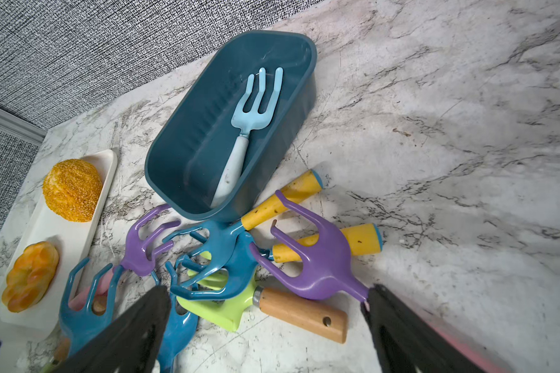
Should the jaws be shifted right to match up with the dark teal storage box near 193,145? No.
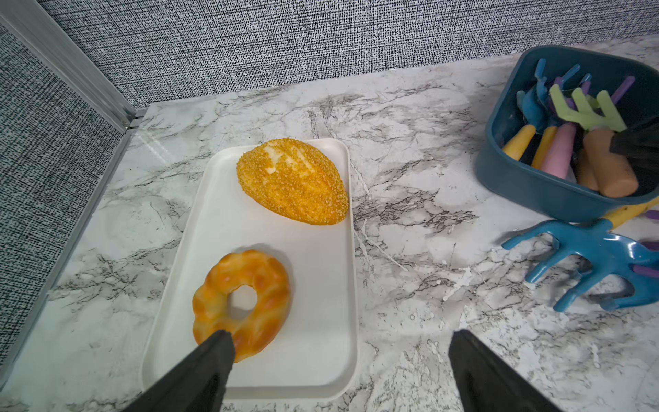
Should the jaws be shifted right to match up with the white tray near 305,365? No.
